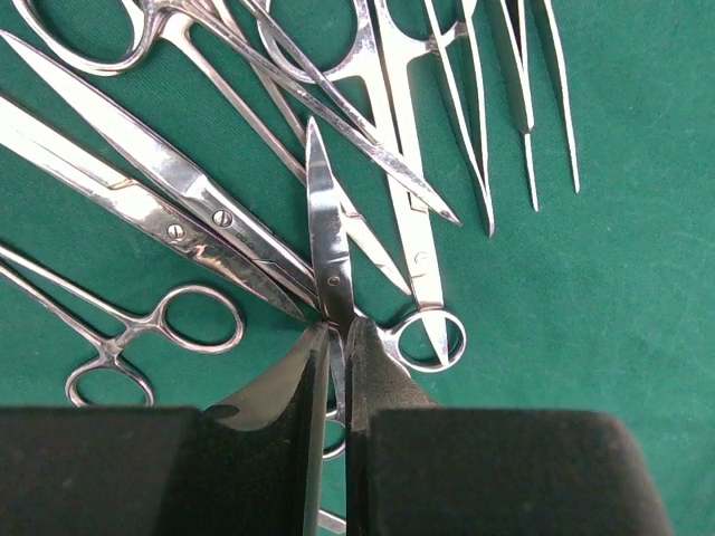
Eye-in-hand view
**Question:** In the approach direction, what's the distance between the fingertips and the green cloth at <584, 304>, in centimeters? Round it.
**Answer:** 2 cm forward.

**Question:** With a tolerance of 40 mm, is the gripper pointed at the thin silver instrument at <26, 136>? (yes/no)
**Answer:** No.

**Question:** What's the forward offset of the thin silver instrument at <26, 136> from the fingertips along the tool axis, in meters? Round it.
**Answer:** 0.01 m along the approach axis.

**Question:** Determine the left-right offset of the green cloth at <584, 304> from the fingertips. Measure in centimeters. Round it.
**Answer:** 10 cm right.

